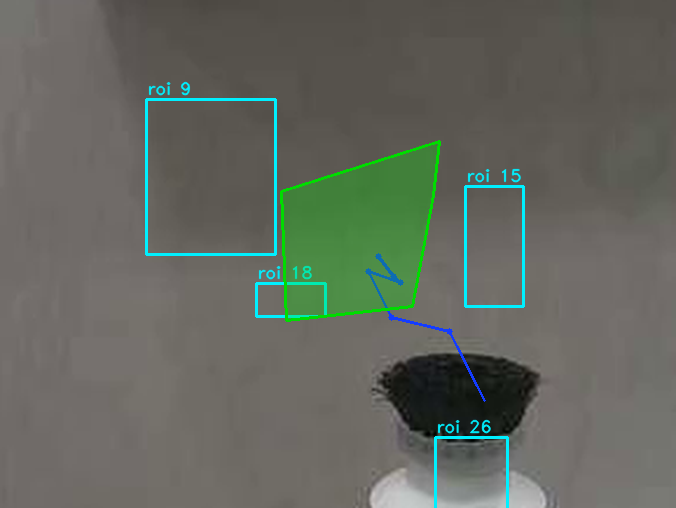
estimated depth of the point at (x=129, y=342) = 48.5 cm
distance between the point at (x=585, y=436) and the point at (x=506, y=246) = 10.8 cm
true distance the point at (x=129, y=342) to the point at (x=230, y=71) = 14.6 cm
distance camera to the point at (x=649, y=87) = 45.5 cm
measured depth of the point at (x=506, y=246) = 46.6 cm
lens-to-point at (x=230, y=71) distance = 47.2 cm
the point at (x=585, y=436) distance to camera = 46.9 cm
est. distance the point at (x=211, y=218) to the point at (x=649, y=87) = 22.6 cm
